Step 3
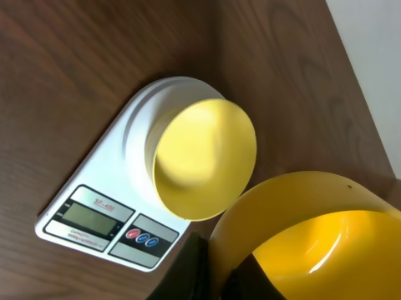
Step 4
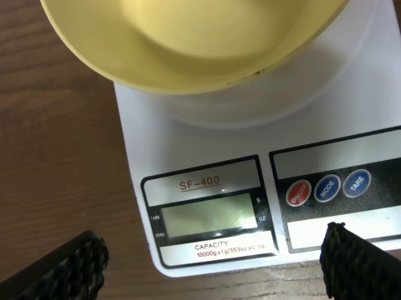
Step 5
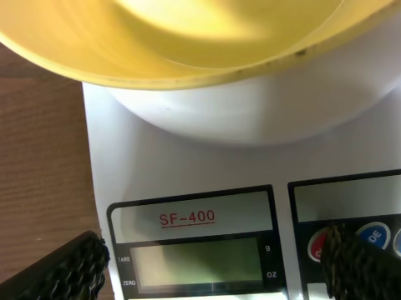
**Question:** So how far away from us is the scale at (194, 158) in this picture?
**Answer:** Approximately 10.5 centimeters.

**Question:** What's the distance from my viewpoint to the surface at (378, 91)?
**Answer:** Approximately 8.7 centimeters.

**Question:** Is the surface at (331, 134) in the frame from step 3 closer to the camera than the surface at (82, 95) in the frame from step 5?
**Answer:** No.

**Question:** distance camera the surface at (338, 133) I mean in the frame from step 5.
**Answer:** Approximately 9.2 centimeters.

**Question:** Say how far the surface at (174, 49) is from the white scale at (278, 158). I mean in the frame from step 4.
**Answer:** Approximately 7.6 centimeters.

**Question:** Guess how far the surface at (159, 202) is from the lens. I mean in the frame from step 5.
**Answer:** Approximately 10.9 centimeters.

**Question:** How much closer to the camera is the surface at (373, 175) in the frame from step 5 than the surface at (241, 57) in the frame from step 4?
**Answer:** 3.4 centimeters.

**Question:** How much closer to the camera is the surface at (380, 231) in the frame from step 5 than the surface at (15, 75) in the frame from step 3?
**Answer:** 13.2 centimeters.

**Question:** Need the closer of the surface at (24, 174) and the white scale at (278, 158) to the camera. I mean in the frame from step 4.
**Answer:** The white scale at (278, 158).

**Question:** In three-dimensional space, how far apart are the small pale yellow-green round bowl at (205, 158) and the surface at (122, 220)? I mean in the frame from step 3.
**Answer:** Approximately 11.0 centimeters.

